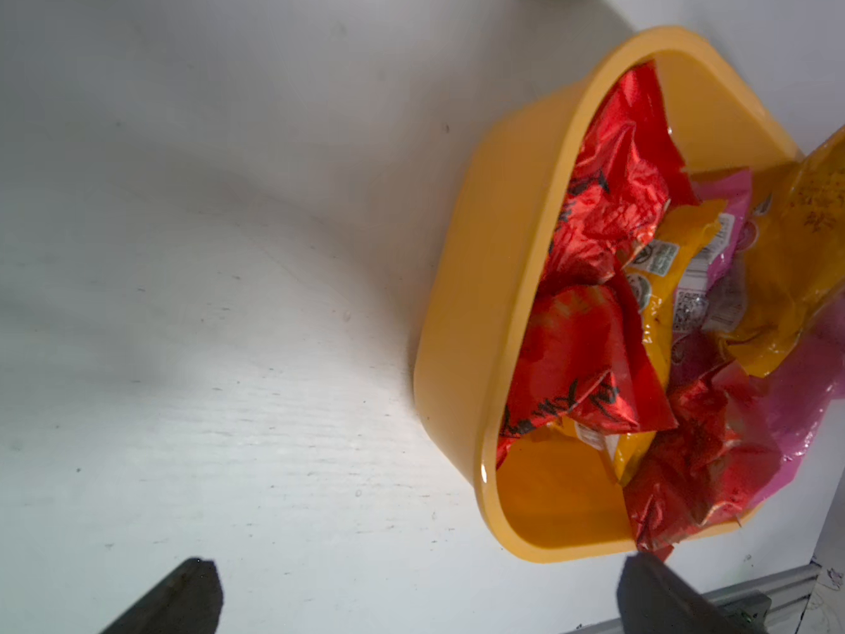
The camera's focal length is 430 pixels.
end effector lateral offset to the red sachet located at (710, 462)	11 cm to the right
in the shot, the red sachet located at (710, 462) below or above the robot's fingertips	above
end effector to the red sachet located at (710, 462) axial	6 cm
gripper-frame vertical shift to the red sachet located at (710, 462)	2 cm down
